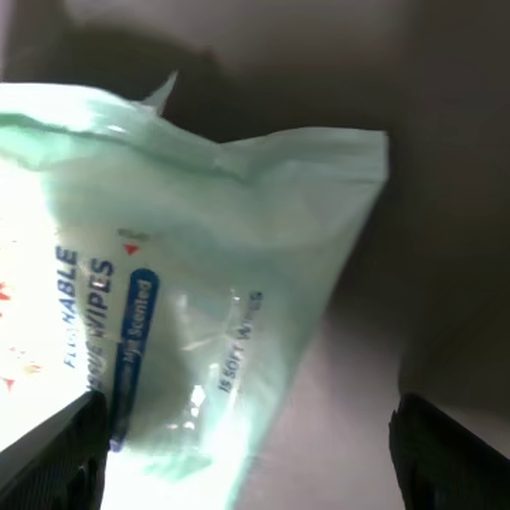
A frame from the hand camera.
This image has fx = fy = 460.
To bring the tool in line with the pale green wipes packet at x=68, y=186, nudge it left.
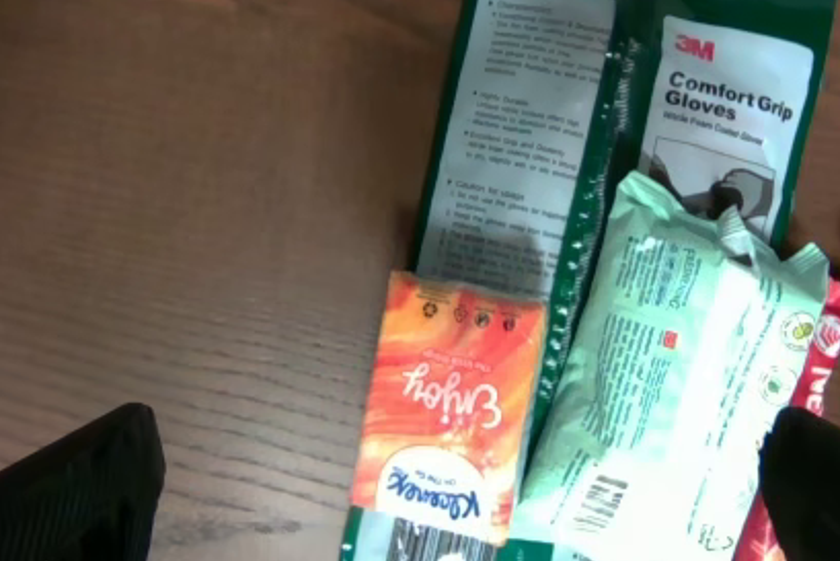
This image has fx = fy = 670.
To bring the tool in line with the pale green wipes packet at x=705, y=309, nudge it right.
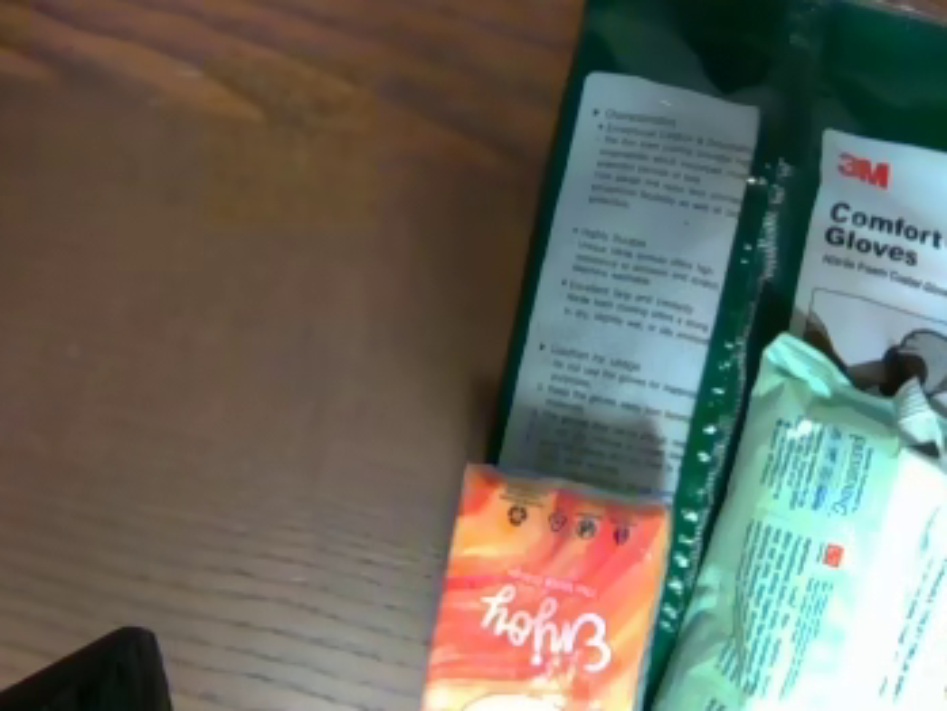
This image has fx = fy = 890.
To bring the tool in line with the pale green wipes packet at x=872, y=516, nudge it right.
